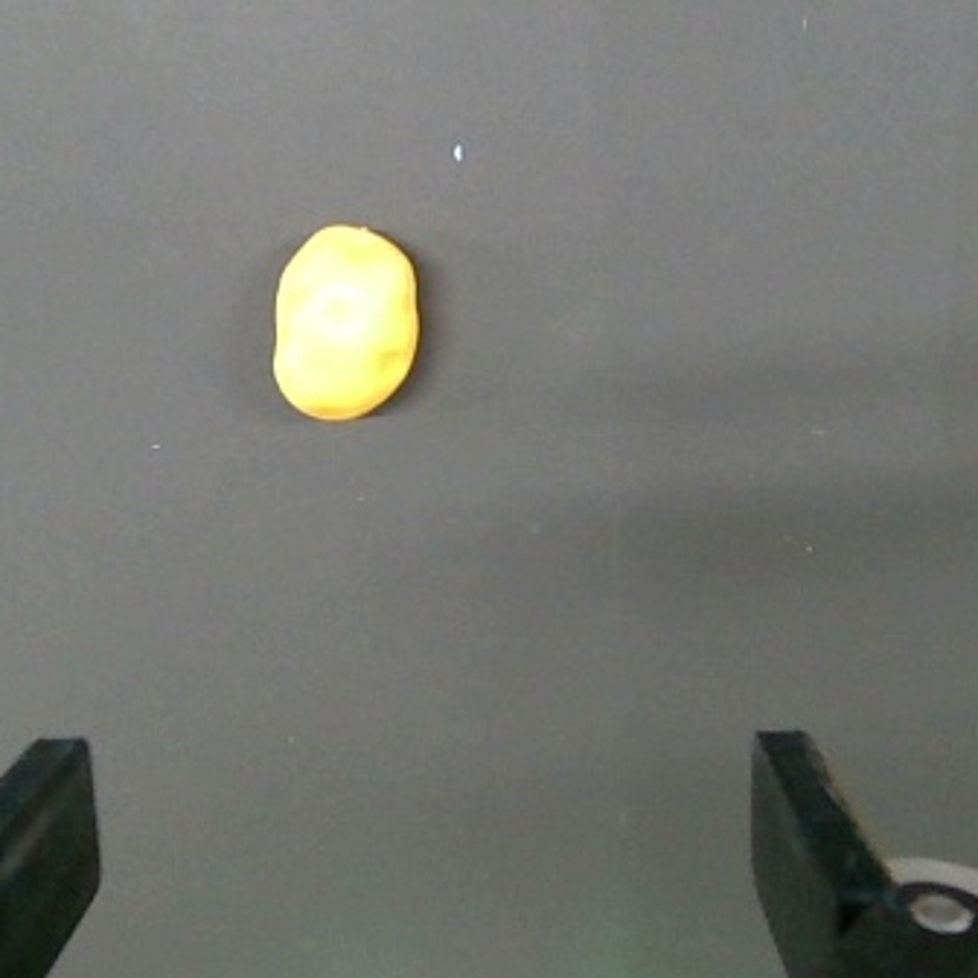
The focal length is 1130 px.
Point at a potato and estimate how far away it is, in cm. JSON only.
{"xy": [344, 321], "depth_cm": 52.5}
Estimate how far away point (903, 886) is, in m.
0.12
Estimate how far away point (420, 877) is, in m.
0.65
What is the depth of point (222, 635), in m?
0.62
